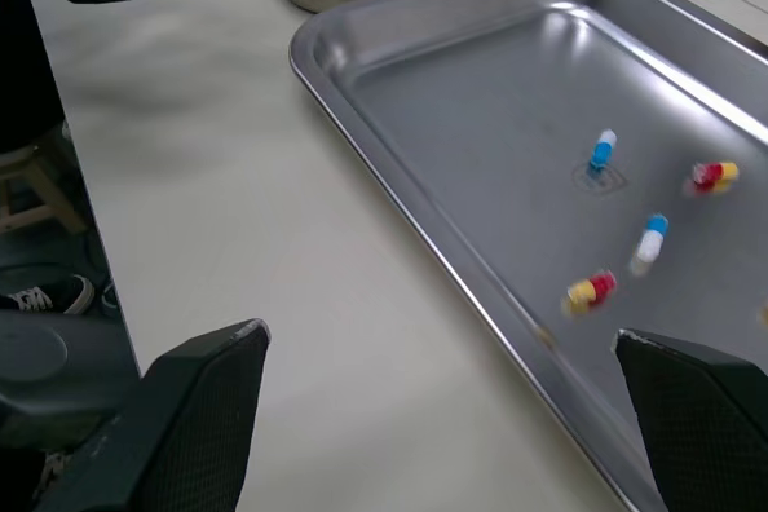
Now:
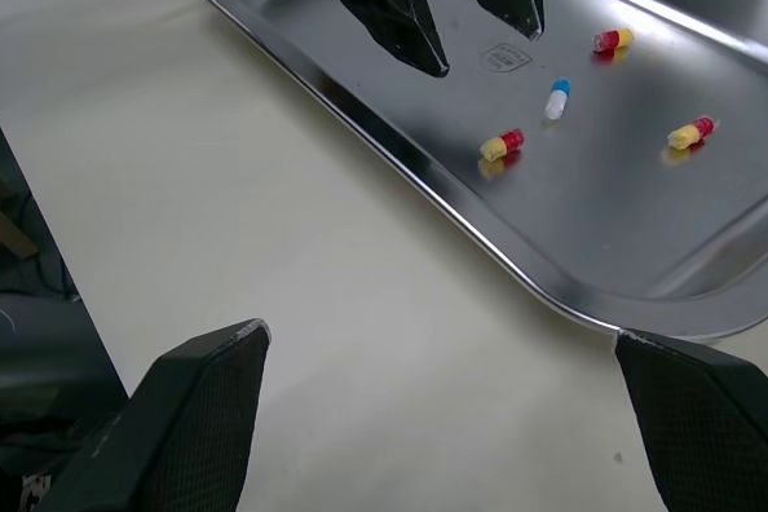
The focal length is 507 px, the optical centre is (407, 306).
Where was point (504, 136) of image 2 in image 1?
[594, 281]
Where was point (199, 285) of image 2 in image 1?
[267, 406]
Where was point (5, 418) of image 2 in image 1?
[48, 440]
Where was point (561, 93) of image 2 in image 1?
[657, 235]
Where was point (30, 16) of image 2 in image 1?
[126, 63]
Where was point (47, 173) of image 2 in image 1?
[126, 249]
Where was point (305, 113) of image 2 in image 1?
[388, 214]
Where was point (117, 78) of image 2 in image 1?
[202, 145]
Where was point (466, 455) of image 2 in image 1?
out of view
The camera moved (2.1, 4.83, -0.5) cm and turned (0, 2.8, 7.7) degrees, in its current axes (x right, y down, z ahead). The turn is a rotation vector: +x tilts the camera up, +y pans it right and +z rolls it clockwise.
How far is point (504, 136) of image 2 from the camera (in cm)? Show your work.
Same point in image 1: (594, 281)
Lens distortion: small
With the camera's turn undone = (594, 281) rotated by (0, -2.8, -7.7) degrees = (561, 259)
Parallax in y = 259 - 136 = 123 px
Pixels from centre = 259 - 306 = -47 px
Depth = (focal length * move down - pixels from centre * move ahead) / parallax = (507 * 4.83 - (-47) * (-0.5)) / 123 = (2448.81 - 23.5) / 123 = 2425.31 / 123 = 19.7 cm
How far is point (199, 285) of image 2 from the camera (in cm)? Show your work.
Same point in image 1: (267, 406)
Lens distortion: small
With the camera's turn undone = (267, 406) rotated by (0, -2.8, -7.7) degrees = (255, 427)
Parallax in y = 427 - 285 = 142 px
Pixels from centre = 427 - 306 = 121 px
Depth = (focal length * move down - pixels from centre * move ahead) / parallax = (507 * 4.83 - 121 * (-0.5)) / 142 = (2448.81 - (-60.5)) / 142 = 2509.31 / 142 = 17.7 cm
